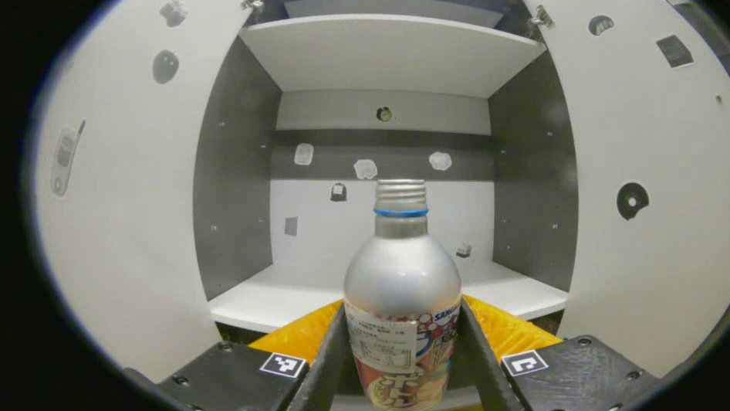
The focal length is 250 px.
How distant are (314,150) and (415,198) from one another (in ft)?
1.432

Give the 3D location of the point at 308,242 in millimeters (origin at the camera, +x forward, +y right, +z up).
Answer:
(516, -123, -91)

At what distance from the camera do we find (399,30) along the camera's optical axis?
0.277 metres

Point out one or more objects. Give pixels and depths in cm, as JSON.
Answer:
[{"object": "silver metal bottle", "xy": [400, 271], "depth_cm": 9.7}]

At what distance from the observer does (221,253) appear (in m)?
0.315

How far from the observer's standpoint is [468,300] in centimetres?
12.3

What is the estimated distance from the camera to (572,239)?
23.9 centimetres

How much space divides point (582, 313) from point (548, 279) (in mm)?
106

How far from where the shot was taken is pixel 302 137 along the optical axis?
499mm

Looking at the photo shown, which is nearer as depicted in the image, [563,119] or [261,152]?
[563,119]

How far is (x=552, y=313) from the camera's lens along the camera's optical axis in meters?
0.247

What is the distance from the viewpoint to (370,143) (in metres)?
0.496

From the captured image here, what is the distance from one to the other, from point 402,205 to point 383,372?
0.098 meters

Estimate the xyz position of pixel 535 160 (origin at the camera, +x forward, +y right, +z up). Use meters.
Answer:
(0.330, 0.280, 0.083)

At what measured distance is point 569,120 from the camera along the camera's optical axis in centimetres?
23.3

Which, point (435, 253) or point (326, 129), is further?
point (326, 129)

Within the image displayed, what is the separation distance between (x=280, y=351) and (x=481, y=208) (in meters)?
0.506
